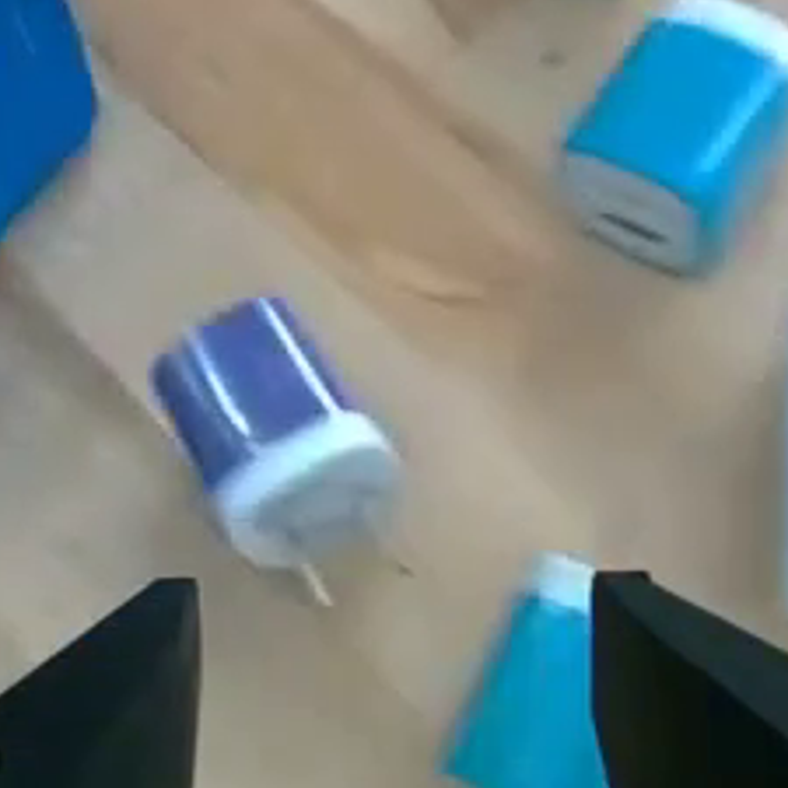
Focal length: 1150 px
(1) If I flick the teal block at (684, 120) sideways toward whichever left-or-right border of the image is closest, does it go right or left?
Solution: right
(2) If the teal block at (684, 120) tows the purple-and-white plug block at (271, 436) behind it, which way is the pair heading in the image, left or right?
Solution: right
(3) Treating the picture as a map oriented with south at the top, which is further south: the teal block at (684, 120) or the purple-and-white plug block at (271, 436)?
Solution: the teal block
